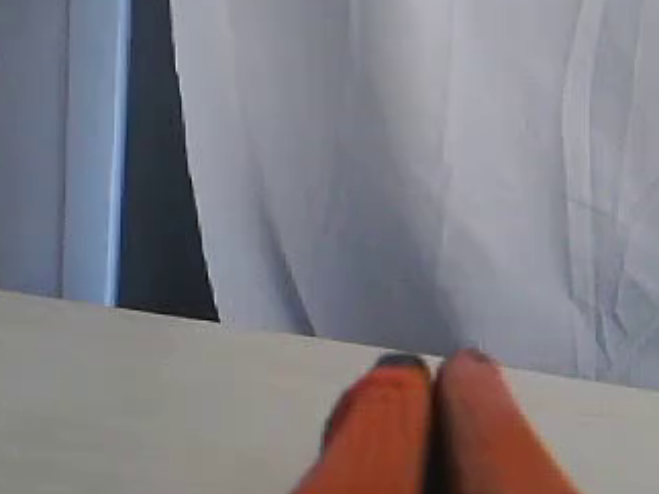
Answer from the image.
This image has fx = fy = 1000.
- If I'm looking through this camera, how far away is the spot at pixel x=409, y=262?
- 0.809 metres
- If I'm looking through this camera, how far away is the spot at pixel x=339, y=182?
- 0.809 metres
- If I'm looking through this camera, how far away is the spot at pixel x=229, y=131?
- 0.813 metres
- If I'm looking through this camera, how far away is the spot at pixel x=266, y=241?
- 0.847 metres
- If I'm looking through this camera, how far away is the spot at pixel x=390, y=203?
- 0.797 metres
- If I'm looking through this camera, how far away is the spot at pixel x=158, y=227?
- 0.996 metres
